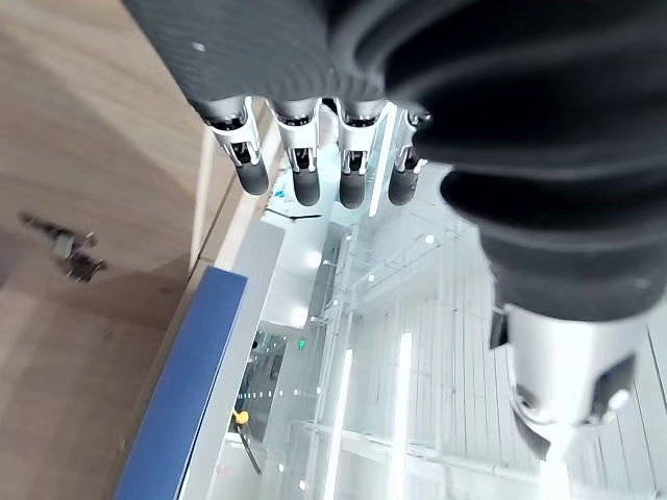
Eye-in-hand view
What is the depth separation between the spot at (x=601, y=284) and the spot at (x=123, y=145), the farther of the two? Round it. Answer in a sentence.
Taking the spot at (x=601, y=284) as the reference, the spot at (x=123, y=145) is farther away by 14 cm.
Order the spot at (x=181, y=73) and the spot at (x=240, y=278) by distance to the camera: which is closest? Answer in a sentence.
Out of the spot at (x=181, y=73) and the spot at (x=240, y=278), closest to the camera is the spot at (x=181, y=73).
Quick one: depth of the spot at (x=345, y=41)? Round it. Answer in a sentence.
Along the camera's viewing axis, the spot at (x=345, y=41) is 7 cm out.
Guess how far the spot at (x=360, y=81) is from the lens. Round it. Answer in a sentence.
From where the picture was taken, the spot at (x=360, y=81) is about 8 cm away.
